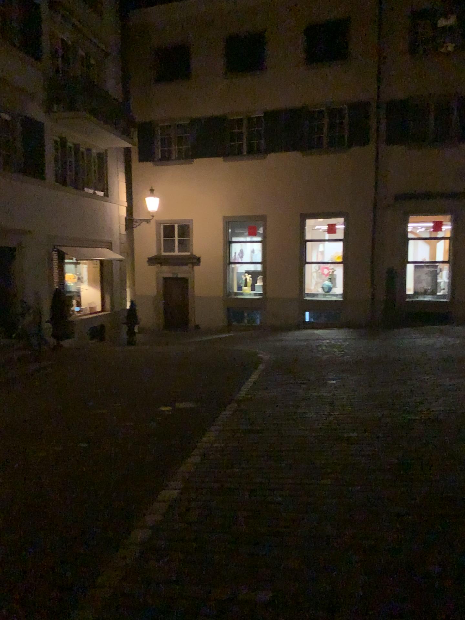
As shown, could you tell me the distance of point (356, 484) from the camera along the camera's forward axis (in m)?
3.88

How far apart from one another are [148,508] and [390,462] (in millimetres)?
2013

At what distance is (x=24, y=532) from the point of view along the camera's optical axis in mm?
3229

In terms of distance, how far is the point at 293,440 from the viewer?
4.98 m

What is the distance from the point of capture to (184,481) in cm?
408

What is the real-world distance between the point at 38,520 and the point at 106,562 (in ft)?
2.58

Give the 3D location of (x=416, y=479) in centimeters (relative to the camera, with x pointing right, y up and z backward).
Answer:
(141, -134, -391)

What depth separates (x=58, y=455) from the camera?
459cm

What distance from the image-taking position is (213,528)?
3.30 metres

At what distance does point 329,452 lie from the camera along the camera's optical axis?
4602mm

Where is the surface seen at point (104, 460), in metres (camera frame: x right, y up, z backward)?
(-1.12, -1.38, -4.54)

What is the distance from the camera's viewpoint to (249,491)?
12.6ft

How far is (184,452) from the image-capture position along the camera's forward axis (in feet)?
15.6

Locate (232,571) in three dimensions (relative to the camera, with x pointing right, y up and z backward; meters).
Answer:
(0.01, -1.45, -2.78)
